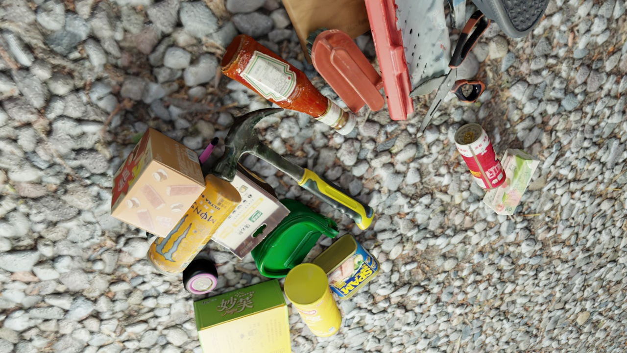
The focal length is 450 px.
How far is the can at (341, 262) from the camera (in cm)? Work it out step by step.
Edges: (330, 289), (371, 254)
Physical span across the view: about 9.9 cm
Span in pixels = sqrt((371 - 330)^2 + (289 - 254)^2) = 54 px
Depth = focal length * physical span / span in pixels = 450 * 9.9 / 54 = 82.5 cm
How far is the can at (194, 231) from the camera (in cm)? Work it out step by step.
Edges: (228, 182), (157, 271)
Physical span across the view: about 15.5 cm
Span in pixels = sqrt((228 - 157)^2 + (271 - 182)^2) = 114 px
Depth = focal length * physical span / span in pixels = 450 * 15.5 / 114 = 61.2 cm
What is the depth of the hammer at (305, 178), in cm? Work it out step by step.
Edges: (218, 160), (373, 216)
Physical span across the view: about 25.4 cm
Span in pixels = sqrt((373 - 218)^2 + (216 - 160)^2) = 165 px
Depth = focal length * physical span / span in pixels = 450 * 25.4 / 165 = 69.3 cm
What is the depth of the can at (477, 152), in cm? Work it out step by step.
Edges: (464, 125), (495, 187)
Physical span across the view: about 12.5 cm
Span in pixels = sqrt((495 - 464)^2 + (187 - 125)^2) = 69 px
Depth = focal length * physical span / span in pixels = 450 * 12.5 / 69 = 81.5 cm
